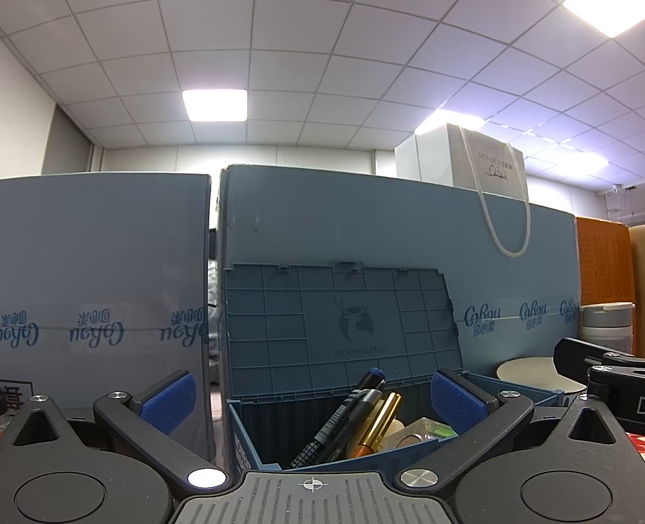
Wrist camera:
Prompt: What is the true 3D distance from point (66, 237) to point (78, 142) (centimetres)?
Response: 374.6 centimetres

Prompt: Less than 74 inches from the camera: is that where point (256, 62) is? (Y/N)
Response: N

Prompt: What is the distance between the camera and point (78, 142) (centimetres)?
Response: 296.5 centimetres

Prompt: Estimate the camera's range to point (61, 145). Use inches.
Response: 103.3 inches

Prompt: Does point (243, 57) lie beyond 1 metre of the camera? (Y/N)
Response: Y

